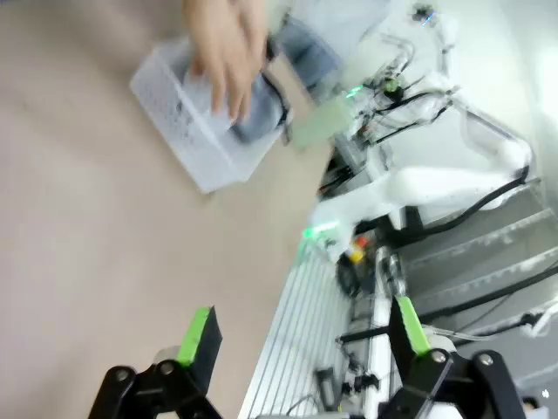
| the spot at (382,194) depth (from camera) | 90.6 cm |
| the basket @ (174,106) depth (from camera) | 37.2 cm |
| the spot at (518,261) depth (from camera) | 277.2 cm |
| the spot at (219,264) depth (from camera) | 42.3 cm |
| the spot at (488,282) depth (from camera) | 288.6 cm |
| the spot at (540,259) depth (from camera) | 259.4 cm |
